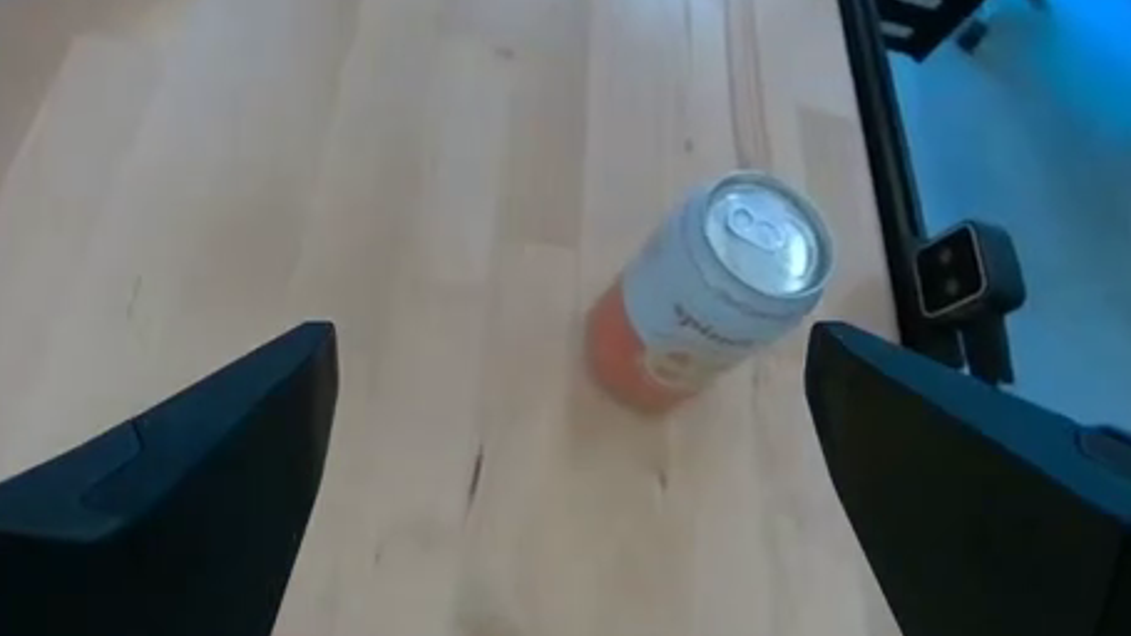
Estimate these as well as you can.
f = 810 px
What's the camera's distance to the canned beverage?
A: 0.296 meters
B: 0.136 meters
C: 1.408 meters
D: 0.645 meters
A
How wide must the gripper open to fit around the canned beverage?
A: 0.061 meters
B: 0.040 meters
A
